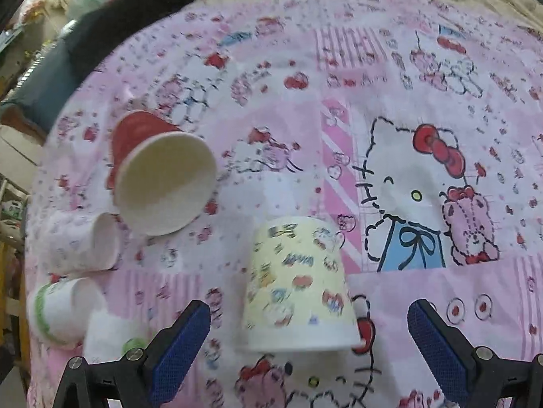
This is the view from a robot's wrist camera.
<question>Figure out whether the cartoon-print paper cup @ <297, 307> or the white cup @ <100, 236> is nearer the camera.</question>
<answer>The cartoon-print paper cup</answer>
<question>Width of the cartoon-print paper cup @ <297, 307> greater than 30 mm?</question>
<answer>Yes</answer>
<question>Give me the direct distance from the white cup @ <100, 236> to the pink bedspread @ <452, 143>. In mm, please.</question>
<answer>Approx. 321 mm</answer>
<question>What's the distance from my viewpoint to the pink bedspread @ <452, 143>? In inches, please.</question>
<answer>Approx. 7.1 in</answer>
